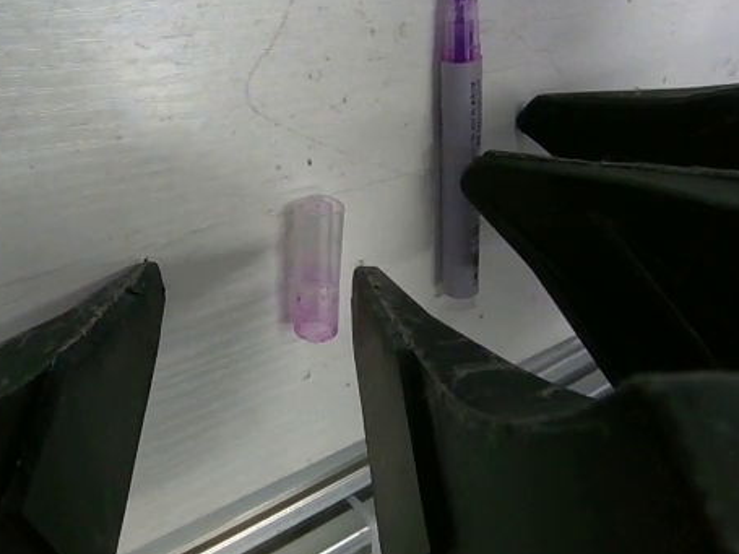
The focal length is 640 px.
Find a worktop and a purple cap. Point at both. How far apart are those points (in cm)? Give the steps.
Worktop: at (10, 56), depth ≈ 12.0 cm
Purple cap: at (314, 291), depth ≈ 17.8 cm
Difference across the image ≈ 8.0 cm
Depth difference = 17.8 - 12.0 = 5.8 cm
Total distance = sqrt(difference across the image^2 + depth difference^2) = sqrt(8.0^2 + 5.8^2) = 9.9 cm
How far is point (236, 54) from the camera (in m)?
0.143
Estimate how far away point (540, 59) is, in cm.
19.4
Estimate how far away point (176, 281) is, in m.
0.156
